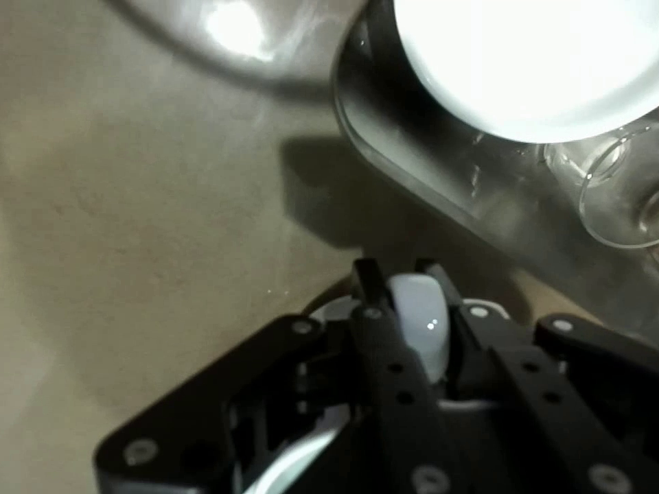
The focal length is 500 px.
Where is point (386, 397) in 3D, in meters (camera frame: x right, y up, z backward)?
(0.010, -0.027, -0.090)

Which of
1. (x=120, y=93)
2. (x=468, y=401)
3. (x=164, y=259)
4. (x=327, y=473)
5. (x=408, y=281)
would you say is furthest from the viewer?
(x=164, y=259)

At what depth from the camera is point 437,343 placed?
130mm

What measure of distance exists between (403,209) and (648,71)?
0.172 metres

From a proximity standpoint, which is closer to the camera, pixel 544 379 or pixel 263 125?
pixel 544 379

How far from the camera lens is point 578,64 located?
0.868 ft

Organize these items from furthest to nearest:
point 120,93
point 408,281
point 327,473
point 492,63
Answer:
1. point 492,63
2. point 120,93
3. point 408,281
4. point 327,473

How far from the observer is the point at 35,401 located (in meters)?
0.239

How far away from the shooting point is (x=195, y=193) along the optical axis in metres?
0.179

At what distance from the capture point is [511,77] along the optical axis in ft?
0.874

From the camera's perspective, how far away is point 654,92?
0.849ft

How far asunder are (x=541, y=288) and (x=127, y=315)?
0.551 ft

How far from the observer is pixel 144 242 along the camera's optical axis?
190 mm

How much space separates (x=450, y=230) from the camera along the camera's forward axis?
185mm

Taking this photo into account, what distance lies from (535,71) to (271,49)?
17.1 centimetres

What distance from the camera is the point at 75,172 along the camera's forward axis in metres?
0.175

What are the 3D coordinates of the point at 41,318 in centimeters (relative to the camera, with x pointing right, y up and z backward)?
(-12.4, -3.1, -21.1)

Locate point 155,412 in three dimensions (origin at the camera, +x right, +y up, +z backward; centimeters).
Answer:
(-3.2, -3.0, -9.1)

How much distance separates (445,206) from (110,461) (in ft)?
0.466

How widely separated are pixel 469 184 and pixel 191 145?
0.196m

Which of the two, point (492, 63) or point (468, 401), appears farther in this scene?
point (492, 63)

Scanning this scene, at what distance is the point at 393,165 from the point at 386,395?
0.112m

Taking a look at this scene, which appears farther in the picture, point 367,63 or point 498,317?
point 367,63
